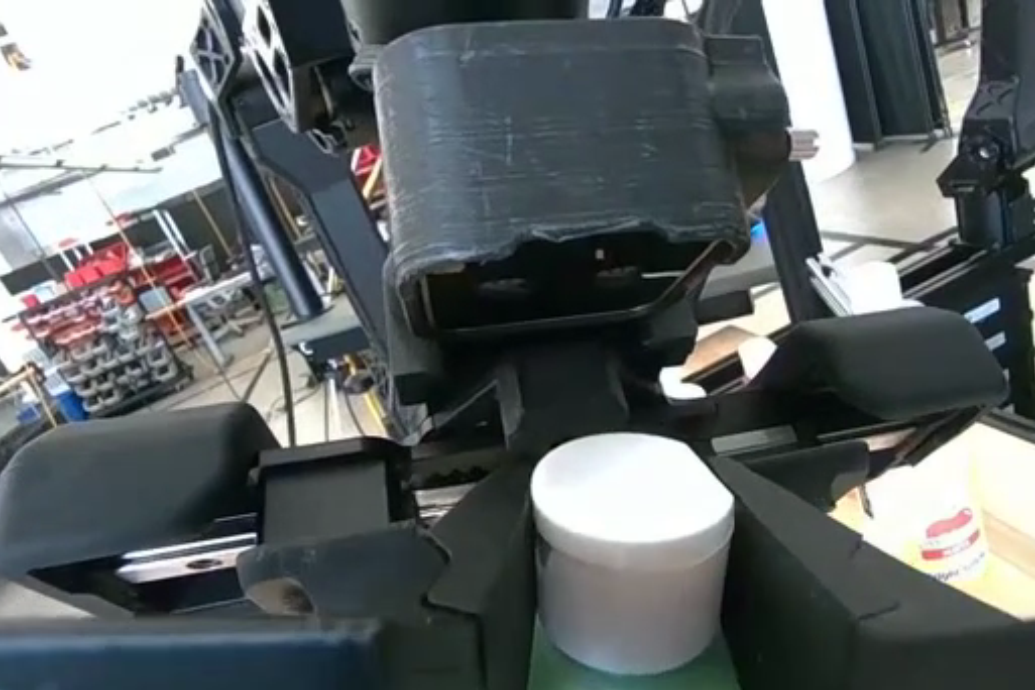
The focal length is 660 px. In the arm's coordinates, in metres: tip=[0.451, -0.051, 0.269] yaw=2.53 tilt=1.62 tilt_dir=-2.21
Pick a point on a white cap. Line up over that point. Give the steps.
White cap: at (630, 497)
Spot straight below the gripper: (623, 483)
Error right in the picture ~ 0.002 m
Error up in the picture ~ -0.020 m
Picture right, in the arm's axes = (cos(yaw), sin(yaw)) = (cos(2.53), sin(2.53)) = (-0.819, 0.574)
Picture up, in the arm's axes = (-sin(yaw), cos(yaw)) = (-0.574, -0.819)
Move = error right * picture right + error up * picture up = 0.002 * (-0.819, 0.574) + (-0.020) * (-0.574, -0.819) = (0.010, 0.018) m
Goal = tip + move = (0.451, -0.051) + (0.010, 0.018) = (0.461, -0.033) m
Distance to move = sqrt(0.010**2 + 0.018**2) = 0.021 m
Lined up to begin with (within 0.02 m)? 0.021 >= 0.02, so no
